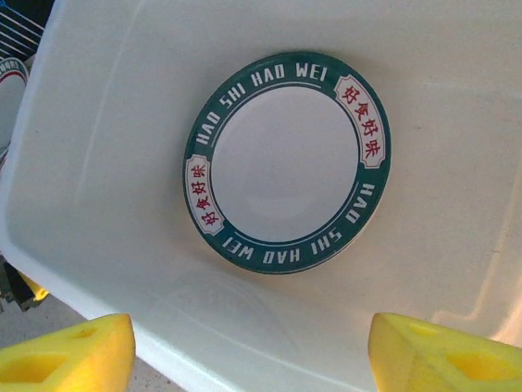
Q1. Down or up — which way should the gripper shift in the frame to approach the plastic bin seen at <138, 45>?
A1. up

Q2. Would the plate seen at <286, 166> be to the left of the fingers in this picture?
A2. No.

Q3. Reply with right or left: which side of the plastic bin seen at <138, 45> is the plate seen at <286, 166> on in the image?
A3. right

